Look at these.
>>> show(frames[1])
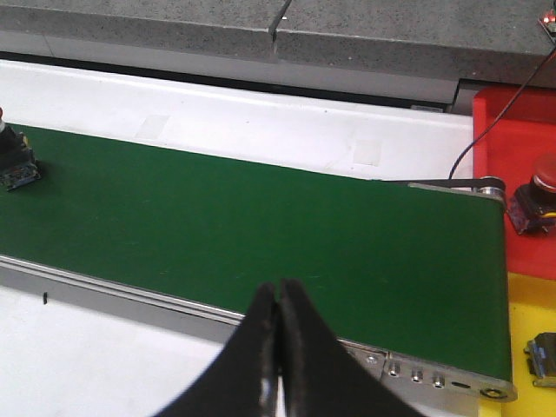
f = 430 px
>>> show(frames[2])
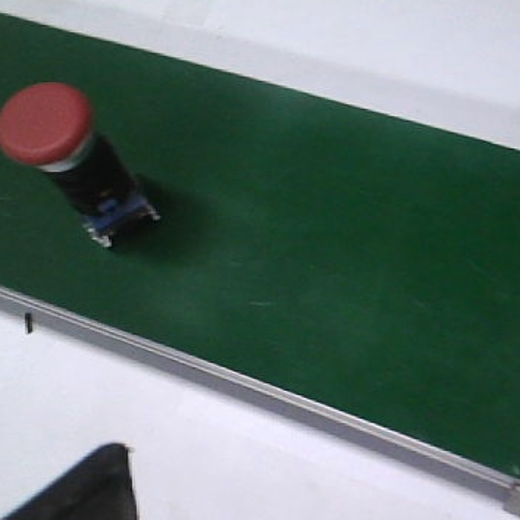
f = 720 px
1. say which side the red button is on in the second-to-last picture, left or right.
right
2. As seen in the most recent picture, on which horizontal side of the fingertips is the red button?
left
